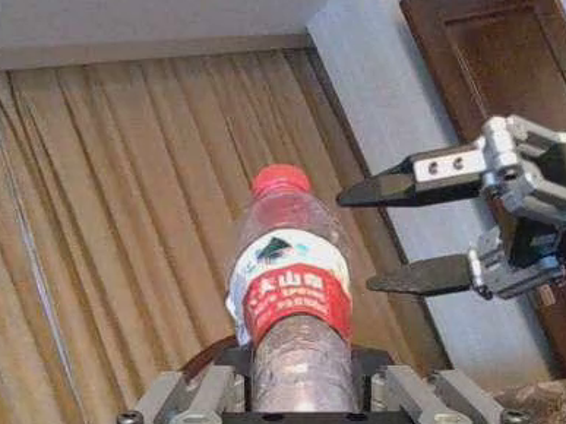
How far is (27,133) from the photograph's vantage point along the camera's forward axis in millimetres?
2237

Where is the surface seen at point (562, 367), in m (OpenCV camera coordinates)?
(0.999, 0.559, 2.050)

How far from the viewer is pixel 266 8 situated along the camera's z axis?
2.420 metres

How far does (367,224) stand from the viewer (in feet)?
9.741

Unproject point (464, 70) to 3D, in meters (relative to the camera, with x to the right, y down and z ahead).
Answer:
(0.691, -0.537, 2.221)

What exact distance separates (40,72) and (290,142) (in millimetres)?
1213

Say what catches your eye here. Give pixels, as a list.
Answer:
- bottle [294, 296]

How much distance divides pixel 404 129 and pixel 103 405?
5.175ft

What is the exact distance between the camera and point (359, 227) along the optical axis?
2.907 metres

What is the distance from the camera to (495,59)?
2.296 meters

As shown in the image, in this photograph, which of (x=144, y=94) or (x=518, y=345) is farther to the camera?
(x=144, y=94)

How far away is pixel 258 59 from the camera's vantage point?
3031mm

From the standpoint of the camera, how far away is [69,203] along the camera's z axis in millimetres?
2234

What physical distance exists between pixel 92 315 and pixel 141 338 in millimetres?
212

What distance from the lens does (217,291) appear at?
2419mm

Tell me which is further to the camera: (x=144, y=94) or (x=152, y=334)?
(x=144, y=94)

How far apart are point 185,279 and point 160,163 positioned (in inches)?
20.76
